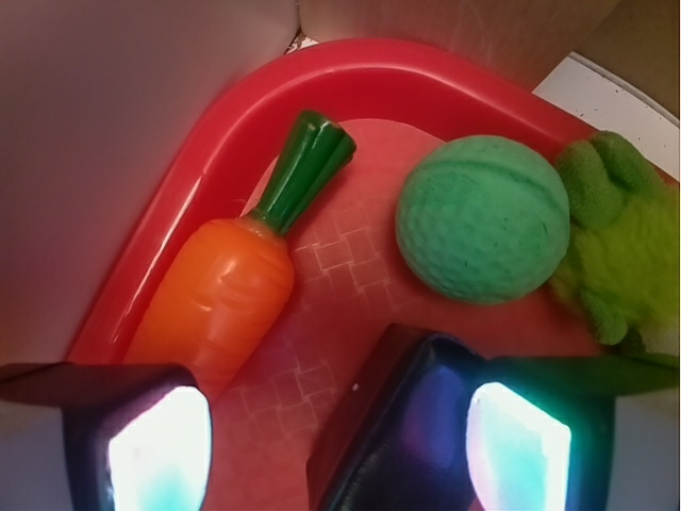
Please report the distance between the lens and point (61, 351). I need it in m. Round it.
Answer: Depth: 0.09m.
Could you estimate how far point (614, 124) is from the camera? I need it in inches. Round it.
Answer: Looks like 4in.
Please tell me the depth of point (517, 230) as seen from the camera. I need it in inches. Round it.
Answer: Approximately 3in.
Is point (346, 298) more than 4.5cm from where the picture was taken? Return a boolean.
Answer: true
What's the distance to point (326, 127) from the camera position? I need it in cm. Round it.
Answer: Approximately 9cm.
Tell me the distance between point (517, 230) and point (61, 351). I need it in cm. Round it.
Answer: They're about 11cm apart.
